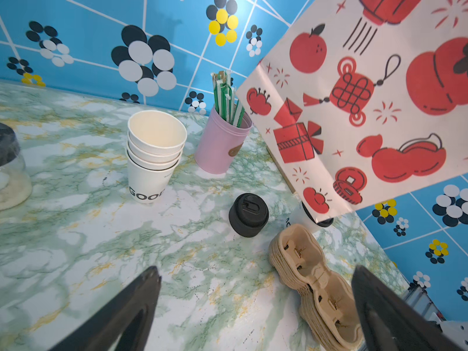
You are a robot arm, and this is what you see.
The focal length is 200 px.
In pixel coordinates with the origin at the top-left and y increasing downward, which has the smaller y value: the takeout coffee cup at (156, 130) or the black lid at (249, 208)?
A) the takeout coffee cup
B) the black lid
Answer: A
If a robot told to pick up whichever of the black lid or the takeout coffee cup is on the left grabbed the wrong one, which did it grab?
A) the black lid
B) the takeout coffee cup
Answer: A
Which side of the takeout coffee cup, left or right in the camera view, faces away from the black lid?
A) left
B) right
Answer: A
